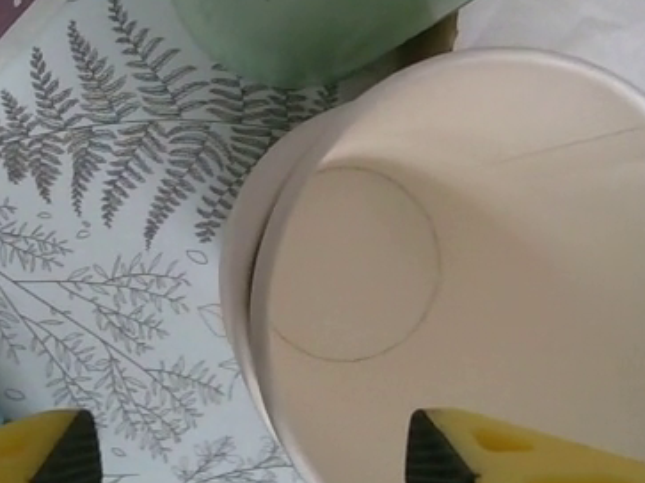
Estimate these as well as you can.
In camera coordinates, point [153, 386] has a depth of 11.0 inches.
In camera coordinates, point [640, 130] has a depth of 5.1 inches.
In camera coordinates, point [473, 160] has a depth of 7.0 inches.
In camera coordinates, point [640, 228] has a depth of 5.6 inches.
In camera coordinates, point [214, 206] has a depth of 11.1 inches.
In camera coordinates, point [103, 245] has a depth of 10.7 inches.
